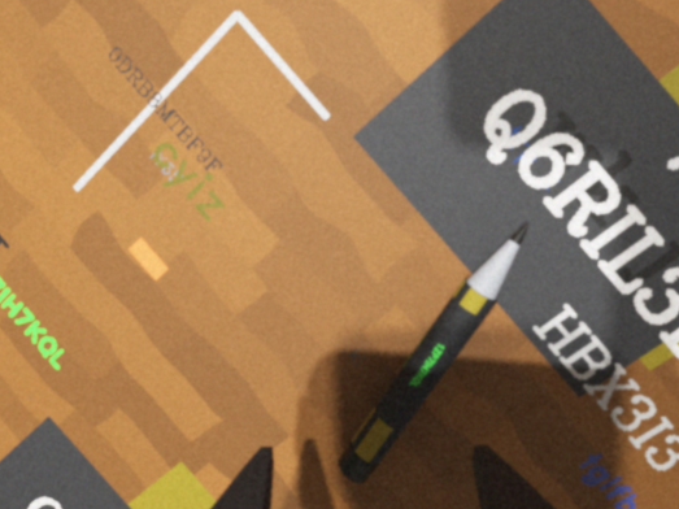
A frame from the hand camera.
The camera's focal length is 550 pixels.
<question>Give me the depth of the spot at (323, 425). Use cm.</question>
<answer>17</answer>
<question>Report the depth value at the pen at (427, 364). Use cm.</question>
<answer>15</answer>
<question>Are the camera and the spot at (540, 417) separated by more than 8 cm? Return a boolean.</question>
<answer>true</answer>
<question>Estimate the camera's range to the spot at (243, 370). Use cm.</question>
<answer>18</answer>
